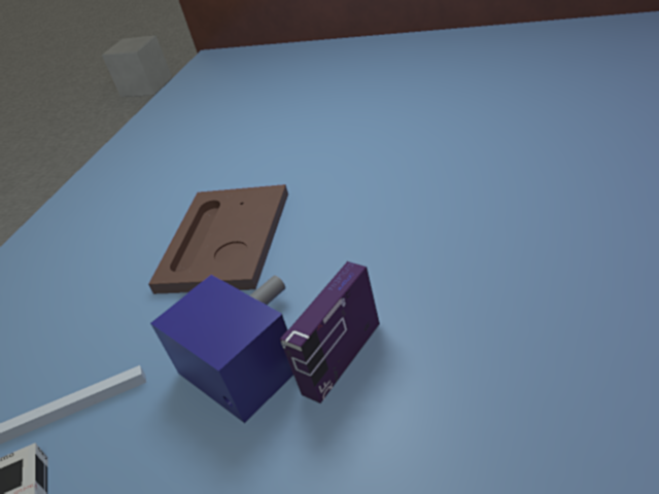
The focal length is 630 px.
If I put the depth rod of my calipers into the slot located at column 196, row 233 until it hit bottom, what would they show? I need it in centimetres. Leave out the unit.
1.4

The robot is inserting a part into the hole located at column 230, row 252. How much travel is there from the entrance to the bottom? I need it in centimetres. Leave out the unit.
0.3

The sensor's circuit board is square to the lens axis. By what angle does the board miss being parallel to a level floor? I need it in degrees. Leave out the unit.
52

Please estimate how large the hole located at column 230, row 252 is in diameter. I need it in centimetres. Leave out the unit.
4.3

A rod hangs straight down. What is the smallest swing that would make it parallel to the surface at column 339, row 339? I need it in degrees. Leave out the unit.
0

